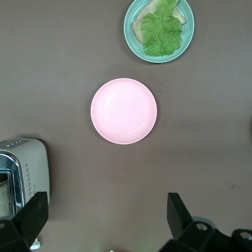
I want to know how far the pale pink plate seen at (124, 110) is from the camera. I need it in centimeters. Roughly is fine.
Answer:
63
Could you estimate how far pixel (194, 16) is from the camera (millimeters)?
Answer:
594
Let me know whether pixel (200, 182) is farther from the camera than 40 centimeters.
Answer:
yes
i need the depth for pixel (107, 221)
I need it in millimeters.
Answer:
687
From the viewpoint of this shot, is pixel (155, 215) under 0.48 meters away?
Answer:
no
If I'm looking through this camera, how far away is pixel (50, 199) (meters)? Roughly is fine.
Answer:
0.68
